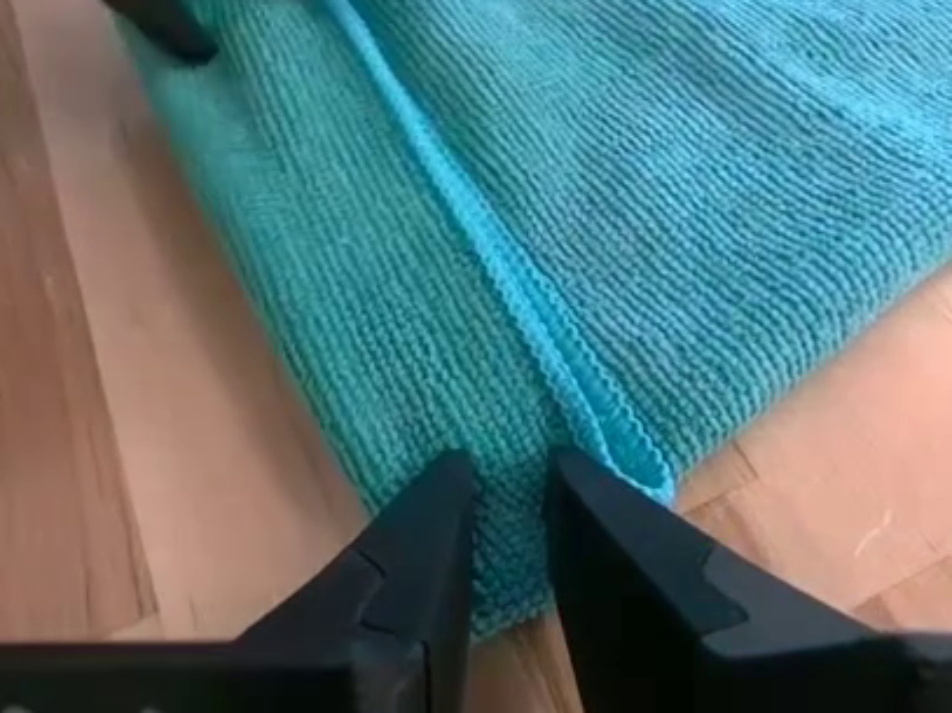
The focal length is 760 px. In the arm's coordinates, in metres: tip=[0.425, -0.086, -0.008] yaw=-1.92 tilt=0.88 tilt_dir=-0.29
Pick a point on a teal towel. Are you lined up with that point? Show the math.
Teal towel: pixel (585, 160)
Where the gripper would land if lowered vertically: (519, 481)
Gap right in the picture ≈ 0.014 m
Gap up in the picture ≈ 0.055 m
Picture right, in the arm's axes = (cos(yaw), sin(yaw)) = (cos(-1.92), sin(-1.92)) = (-0.342, -0.940)
Picture up, in the arm's axes = (-sin(yaw), cos(yaw)) = (0.940, -0.342)
Move = gap right × picture right + gap up × picture up = 0.014 × (-0.342, -0.940) + 0.055 × (0.940, -0.342) = (0.047, -0.032) m
New position = tip + move = (0.425, -0.086) + (0.047, -0.032) = (0.472, -0.118) m
Length of the move = √(0.047² + (-0.032)²) = 0.057 m
Lined up (within 0.02 m)? 0.057 ≥ 0.02, so no
